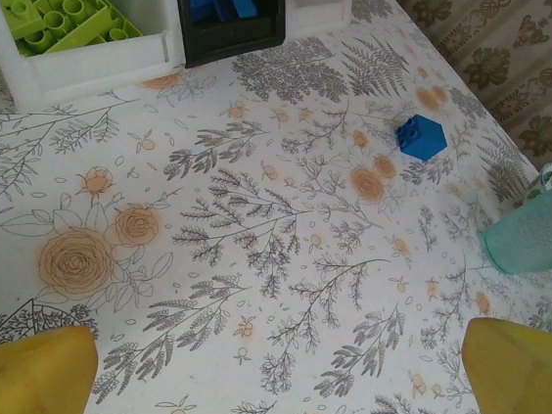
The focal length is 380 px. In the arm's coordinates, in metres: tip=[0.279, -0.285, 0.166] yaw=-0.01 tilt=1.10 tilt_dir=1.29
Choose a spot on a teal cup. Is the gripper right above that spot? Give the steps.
Teal cup: at (542, 226)
Going straight down, the gripper lands at: (152, 401)
Gap right in the picture ≈ 0.322 m
Gap up in the picture ≈ 0.150 m
Picture right, in the arm's axes = (cos(yaw), sin(yaw)) = (cos(-0.01), sin(-0.01)) = (1.000, -0.010)
Picture up, in the arm's axes = (-sin(yaw), cos(yaw)) = (0.010, 1.000)
Move = gap right · picture right + gap up · picture up = 0.322 · (1.000, -0.010) + 0.150 · (0.010, 1.000) = (0.324, 0.147) m
Goal = tip + move = (0.279, -0.285) + (0.324, 0.147) = (0.603, -0.138) m
Distance to move = √(0.324² + 0.147²) = 0.356 m
Lined up (within 0.02 m)? 0.356 ≥ 0.02, so no
